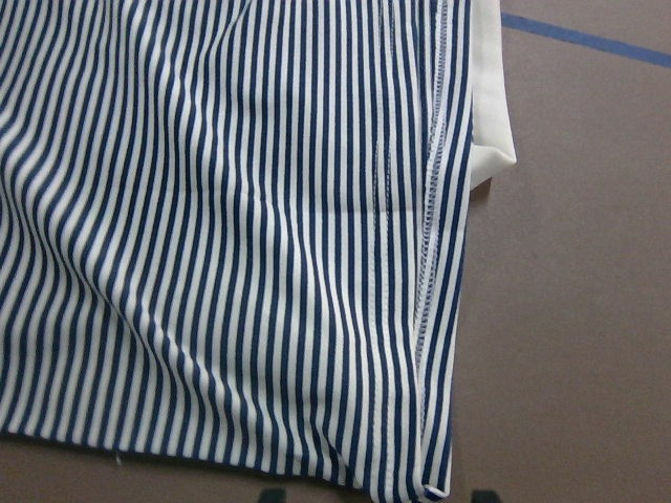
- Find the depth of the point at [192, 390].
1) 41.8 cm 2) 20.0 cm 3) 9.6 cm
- 2
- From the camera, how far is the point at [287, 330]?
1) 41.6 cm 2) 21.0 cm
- 2
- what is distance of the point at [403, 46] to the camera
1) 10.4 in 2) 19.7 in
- 1
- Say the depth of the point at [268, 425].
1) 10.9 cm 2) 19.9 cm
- 2
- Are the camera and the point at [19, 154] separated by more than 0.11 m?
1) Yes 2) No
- 1
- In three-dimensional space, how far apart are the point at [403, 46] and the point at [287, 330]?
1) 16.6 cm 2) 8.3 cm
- 1
